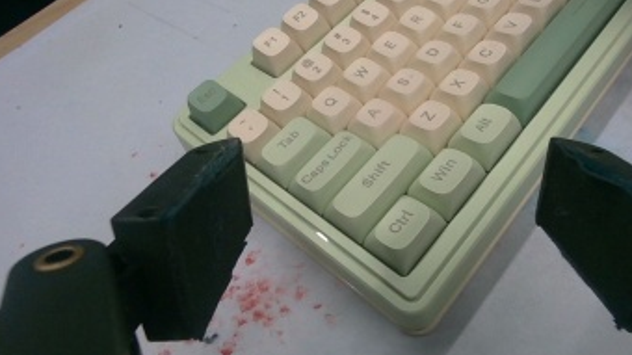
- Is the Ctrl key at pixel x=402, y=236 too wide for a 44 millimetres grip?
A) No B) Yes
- A) No
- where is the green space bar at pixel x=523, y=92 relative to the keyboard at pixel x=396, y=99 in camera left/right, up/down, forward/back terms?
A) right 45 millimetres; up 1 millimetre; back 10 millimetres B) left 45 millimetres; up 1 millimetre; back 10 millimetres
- A) right 45 millimetres; up 1 millimetre; back 10 millimetres
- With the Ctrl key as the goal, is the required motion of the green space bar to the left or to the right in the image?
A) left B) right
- A) left
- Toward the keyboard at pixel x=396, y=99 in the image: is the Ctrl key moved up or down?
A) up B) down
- A) up
